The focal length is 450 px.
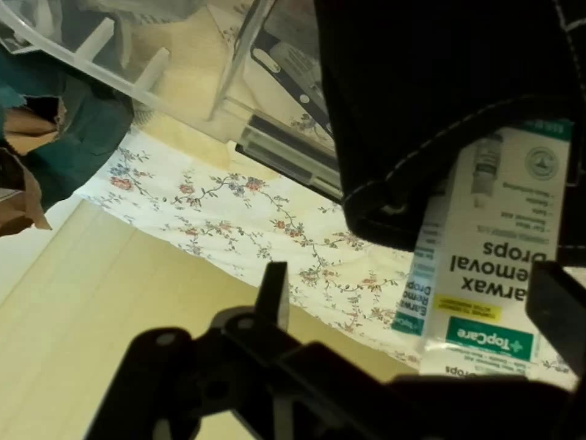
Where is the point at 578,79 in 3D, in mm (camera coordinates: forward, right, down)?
(180, 120, -59)

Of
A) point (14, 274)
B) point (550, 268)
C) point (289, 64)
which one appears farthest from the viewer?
point (14, 274)

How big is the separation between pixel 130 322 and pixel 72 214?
26.2 cm

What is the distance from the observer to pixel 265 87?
237 millimetres

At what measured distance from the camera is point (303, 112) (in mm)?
240

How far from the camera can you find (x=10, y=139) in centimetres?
34.5

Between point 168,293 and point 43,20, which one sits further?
point 168,293

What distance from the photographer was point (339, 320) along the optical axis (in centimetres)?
92.5

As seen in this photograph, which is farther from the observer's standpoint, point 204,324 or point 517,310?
point 204,324

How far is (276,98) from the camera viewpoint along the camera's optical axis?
237 millimetres

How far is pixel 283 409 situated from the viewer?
9.6 centimetres

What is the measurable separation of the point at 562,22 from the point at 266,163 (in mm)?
154

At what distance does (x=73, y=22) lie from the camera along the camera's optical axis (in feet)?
0.83

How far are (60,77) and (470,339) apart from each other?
296 millimetres

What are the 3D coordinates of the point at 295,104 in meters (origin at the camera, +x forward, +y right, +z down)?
(0.239, 0.001, -0.062)

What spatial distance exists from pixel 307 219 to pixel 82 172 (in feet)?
1.01

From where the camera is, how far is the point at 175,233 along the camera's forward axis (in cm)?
85.0
